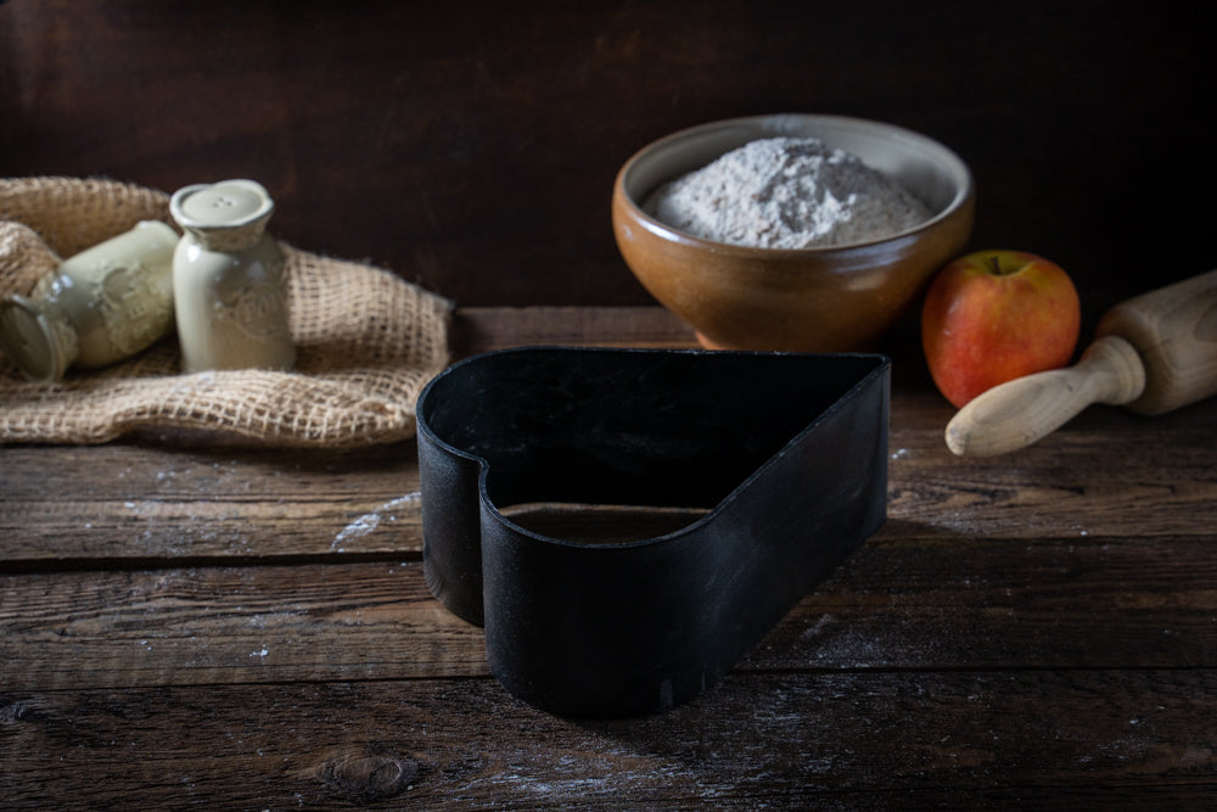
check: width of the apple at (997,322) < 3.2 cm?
No
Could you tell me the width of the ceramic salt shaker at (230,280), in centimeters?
Maybe 5.5 cm.
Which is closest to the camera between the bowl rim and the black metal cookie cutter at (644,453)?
The black metal cookie cutter, by the look of it.
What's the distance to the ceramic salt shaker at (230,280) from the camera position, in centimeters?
Depth: 90.4 cm.
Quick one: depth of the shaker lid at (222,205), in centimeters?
About 90.7 cm.
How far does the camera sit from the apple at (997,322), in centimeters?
86.7 cm, roughly.
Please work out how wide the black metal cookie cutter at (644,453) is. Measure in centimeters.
19.7 cm wide.
